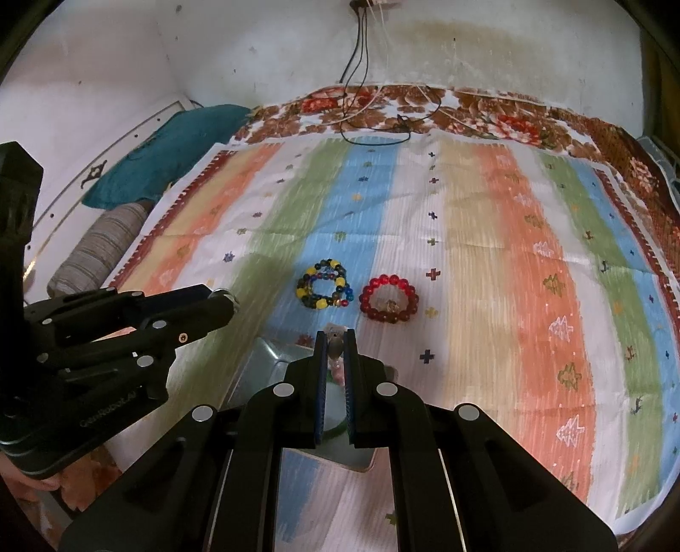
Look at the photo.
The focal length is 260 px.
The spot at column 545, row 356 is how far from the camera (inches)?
8.9 in
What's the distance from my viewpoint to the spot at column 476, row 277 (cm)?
31.0 cm
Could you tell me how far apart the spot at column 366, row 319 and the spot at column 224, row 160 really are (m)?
0.711 m
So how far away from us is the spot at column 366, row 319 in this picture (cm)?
30.6 cm
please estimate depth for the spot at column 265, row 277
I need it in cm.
37.7 cm
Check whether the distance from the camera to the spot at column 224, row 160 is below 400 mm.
no
